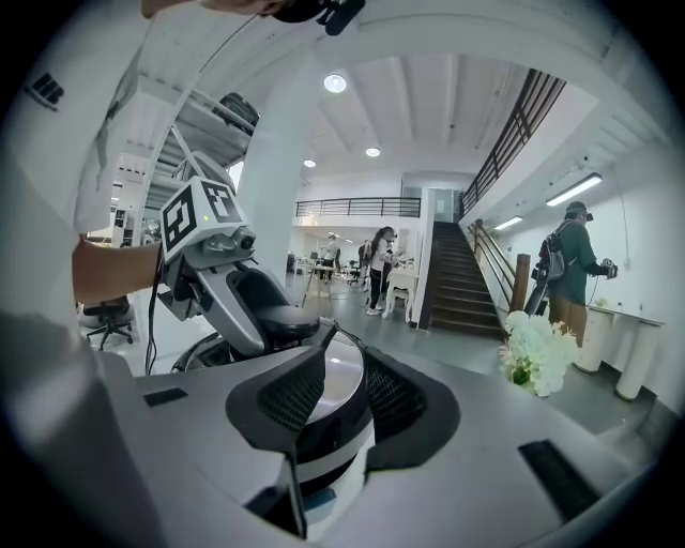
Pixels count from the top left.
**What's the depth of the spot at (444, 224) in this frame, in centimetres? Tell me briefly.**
The spot at (444, 224) appears at a camera distance of 525.5cm.

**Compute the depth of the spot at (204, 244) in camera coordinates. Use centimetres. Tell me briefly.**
The estimated depth of the spot at (204, 244) from the camera is 12.7cm.

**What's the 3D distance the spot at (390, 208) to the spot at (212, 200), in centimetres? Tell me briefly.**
Measured point to point, the spot at (390, 208) and the spot at (212, 200) are 680.8cm apart.

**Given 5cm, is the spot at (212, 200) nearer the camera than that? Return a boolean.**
false

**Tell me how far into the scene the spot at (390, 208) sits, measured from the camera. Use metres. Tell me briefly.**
The camera is separated from the spot at (390, 208) by 6.215m.

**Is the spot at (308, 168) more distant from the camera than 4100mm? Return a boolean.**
true

